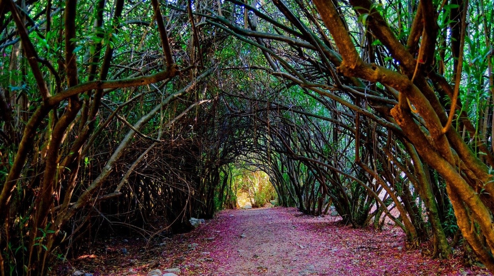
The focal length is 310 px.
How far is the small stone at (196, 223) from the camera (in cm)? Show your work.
Edge pixels: (188, 220), (204, 222)
True size: about 36.0 cm
Size in the image = sqrt((204 - 188)^2 + (222 - 220)^2) = 16 px
Distance = focal length * true size / size in the image = 310 * 36.0 / 16 = 697.5 cm
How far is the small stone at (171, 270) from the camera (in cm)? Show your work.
Edge pixels: (163, 270), (180, 271)
True size: about 20.0 cm
Size in the image = sqrt((180 - 163)^2 + (271 - 270)^2) = 17 px
Distance = focal length * true size / size in the image = 310 * 20.0 / 17 = 364.7 cm
